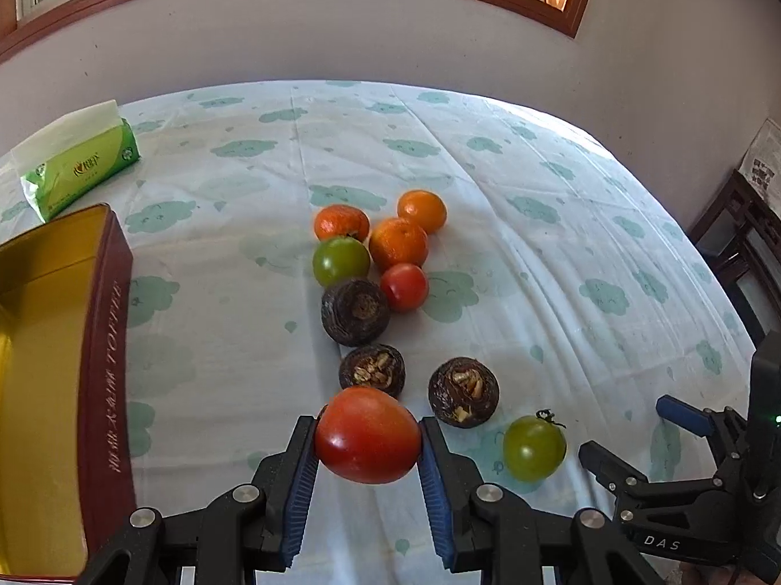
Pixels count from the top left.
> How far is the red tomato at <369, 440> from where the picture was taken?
4.1 inches
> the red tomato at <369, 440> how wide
1.3 inches
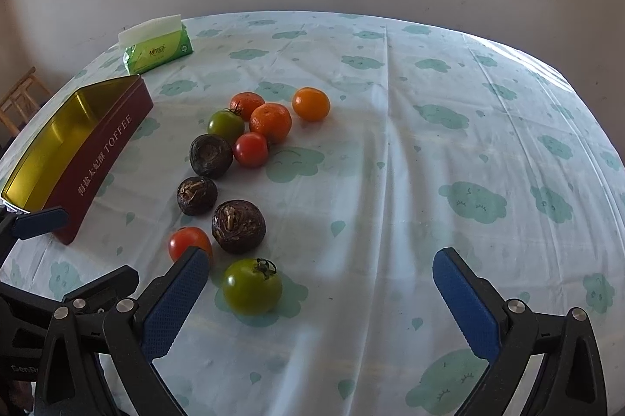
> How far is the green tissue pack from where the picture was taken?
14.8 inches
